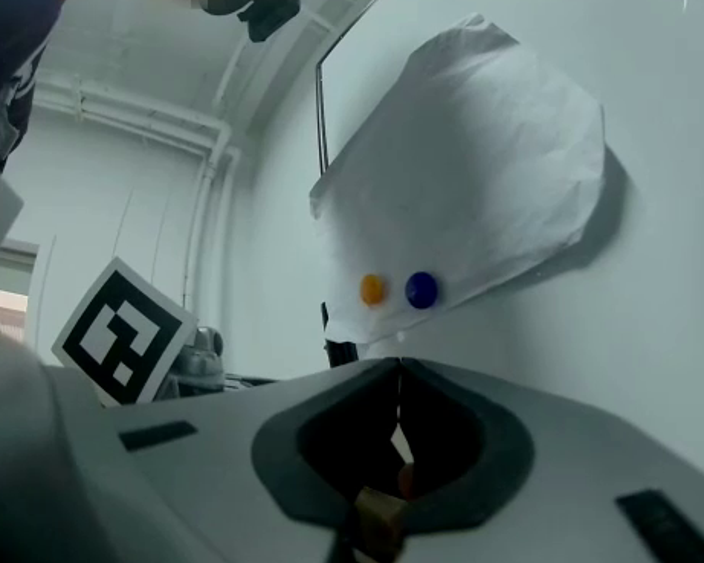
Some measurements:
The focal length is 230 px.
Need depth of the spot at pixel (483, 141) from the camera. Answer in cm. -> 12.1 cm
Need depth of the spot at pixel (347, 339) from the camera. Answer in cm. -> 23.7 cm
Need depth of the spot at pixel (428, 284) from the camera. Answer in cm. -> 16.8 cm
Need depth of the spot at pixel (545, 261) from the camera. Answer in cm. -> 10.5 cm
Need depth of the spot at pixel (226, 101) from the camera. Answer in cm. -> 176.7 cm
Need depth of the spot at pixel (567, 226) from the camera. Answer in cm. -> 8.7 cm
